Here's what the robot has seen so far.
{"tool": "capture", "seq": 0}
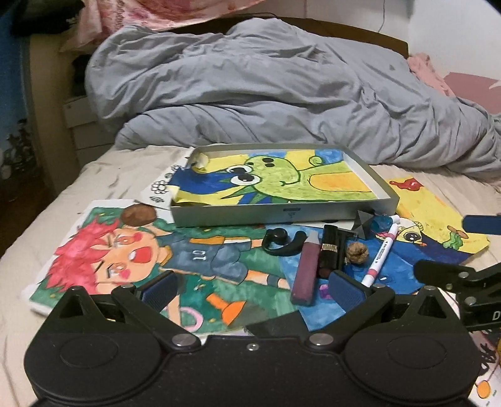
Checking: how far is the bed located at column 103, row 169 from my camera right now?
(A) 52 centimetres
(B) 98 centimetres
A
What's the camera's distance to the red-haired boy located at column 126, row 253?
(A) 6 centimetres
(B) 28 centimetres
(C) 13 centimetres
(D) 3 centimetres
B
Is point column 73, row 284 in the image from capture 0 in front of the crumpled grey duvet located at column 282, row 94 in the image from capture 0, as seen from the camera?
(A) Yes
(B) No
A
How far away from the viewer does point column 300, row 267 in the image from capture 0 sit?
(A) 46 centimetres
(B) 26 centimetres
B
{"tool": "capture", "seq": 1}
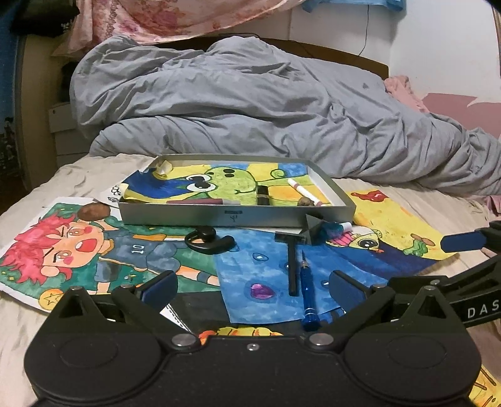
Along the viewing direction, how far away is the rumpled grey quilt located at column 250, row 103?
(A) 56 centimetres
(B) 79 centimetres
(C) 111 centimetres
A
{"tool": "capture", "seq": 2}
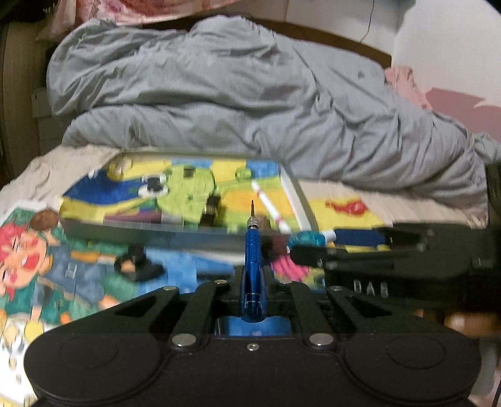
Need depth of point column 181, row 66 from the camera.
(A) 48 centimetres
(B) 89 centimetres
A
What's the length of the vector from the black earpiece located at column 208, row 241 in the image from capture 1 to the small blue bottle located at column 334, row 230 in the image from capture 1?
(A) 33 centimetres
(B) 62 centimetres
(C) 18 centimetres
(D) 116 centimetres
C
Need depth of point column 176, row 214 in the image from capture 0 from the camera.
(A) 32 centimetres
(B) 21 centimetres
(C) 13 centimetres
A
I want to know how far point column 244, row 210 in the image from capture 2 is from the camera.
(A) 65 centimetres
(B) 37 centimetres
B
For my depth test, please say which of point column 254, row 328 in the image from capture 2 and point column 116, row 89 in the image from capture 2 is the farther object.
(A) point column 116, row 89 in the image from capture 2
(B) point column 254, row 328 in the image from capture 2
A
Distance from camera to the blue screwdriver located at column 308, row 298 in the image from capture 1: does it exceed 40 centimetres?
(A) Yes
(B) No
B
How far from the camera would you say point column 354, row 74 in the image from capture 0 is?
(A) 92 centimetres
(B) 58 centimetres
B
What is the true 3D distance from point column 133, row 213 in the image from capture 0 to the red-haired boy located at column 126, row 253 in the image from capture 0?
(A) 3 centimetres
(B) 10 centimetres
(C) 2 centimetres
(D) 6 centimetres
B
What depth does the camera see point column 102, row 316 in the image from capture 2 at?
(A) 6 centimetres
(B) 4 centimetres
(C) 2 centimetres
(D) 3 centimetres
A
